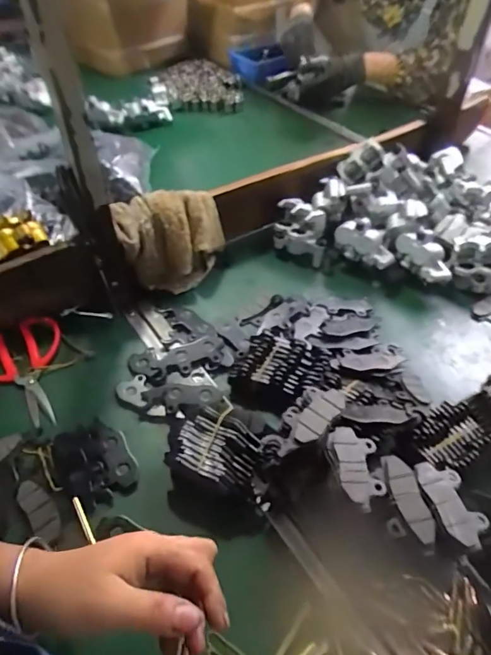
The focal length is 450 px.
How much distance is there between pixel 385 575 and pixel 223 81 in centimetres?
131.0

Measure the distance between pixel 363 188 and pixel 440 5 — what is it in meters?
0.766

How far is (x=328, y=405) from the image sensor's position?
1.428 feet

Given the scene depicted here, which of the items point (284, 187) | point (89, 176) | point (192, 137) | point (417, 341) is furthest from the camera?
point (192, 137)

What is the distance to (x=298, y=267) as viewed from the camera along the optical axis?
73.0 cm

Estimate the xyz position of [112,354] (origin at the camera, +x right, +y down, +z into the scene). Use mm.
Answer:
(-176, 36, 590)

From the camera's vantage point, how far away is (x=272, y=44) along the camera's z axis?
1.427 m

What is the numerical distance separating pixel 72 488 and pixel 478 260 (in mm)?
639

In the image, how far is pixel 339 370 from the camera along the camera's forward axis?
553 mm

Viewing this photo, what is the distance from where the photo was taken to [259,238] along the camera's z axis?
2.430 ft

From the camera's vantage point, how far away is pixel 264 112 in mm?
1140

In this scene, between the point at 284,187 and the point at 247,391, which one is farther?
the point at 284,187

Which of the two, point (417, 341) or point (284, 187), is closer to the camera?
point (417, 341)

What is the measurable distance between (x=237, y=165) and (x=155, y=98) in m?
0.273

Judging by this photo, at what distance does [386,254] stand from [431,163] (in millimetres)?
285

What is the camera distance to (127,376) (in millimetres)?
566

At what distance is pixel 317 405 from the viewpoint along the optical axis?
17.27 inches

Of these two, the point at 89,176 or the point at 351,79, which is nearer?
the point at 89,176

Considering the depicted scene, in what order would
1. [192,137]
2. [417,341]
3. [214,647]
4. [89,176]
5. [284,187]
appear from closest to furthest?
1. [214,647]
2. [89,176]
3. [417,341]
4. [284,187]
5. [192,137]

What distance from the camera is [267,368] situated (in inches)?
21.24

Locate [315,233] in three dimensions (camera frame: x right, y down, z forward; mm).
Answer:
(112, -149, 711)

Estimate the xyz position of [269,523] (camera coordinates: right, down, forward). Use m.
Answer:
(0.023, 0.193, 0.441)

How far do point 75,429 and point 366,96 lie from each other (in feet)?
3.718
